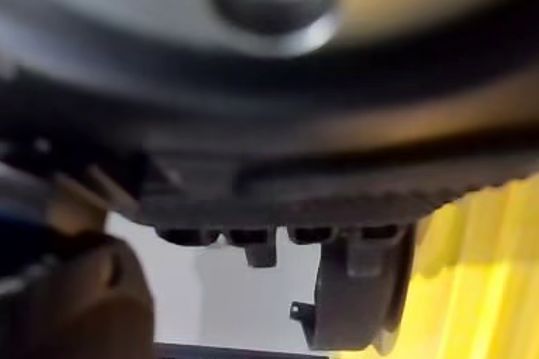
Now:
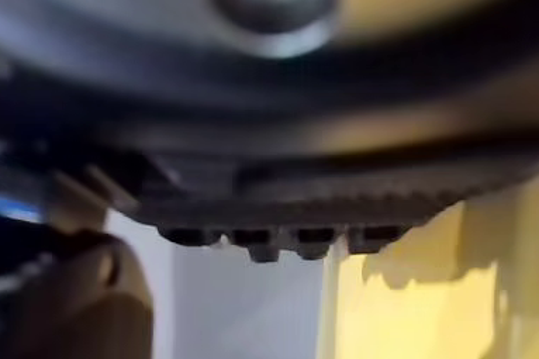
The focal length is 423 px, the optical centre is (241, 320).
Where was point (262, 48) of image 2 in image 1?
moved
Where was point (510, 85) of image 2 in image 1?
on the gripper
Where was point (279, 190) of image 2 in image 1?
on the gripper
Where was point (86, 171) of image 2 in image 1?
on the gripper
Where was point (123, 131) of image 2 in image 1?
on the gripper
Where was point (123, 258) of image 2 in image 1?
on the gripper
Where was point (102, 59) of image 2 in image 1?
moved
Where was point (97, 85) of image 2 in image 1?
on the gripper
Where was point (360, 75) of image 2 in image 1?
on the gripper
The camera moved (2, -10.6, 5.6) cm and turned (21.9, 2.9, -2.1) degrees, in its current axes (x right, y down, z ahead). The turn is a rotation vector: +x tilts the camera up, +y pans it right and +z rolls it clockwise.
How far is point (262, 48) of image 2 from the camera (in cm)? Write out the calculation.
Match in image 1: it moved, so can't triangulate
Depth ≈ 4.6 cm
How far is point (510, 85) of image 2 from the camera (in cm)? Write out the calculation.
Match in image 1: it moves with the camera, so can't triangulate
Depth ≈ 4.9 cm
